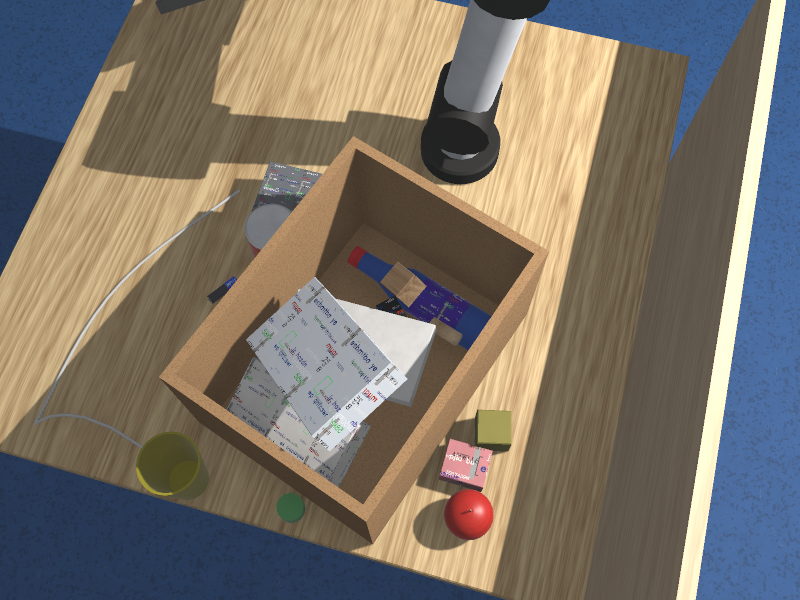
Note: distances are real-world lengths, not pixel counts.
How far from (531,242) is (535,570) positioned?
437mm

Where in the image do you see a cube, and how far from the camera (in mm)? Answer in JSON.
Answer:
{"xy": [403, 284], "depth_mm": 1147}

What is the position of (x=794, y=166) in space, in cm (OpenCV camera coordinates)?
(108.1, -36.6, 243.3)

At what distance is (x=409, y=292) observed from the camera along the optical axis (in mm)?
1157

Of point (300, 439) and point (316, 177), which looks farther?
point (316, 177)

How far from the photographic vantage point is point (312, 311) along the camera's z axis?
1.12 metres

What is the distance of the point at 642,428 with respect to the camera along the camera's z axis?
1.37m

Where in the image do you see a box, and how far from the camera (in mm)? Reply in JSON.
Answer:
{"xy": [465, 465], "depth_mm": 1198}

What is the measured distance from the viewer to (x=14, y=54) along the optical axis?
258.8 cm

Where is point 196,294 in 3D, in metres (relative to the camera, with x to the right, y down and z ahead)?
(-0.305, -0.008, 1.330)

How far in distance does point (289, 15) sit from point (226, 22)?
108mm

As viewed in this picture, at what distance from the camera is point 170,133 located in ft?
4.71

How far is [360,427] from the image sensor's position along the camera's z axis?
112.5cm

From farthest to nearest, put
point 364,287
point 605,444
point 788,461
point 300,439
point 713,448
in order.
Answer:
point 788,461, point 364,287, point 605,444, point 300,439, point 713,448

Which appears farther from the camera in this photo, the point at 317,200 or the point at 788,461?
the point at 788,461

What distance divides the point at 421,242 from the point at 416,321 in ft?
0.58

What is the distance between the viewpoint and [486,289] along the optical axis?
4.247 ft

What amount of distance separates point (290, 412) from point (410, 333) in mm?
187

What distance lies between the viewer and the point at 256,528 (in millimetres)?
2083
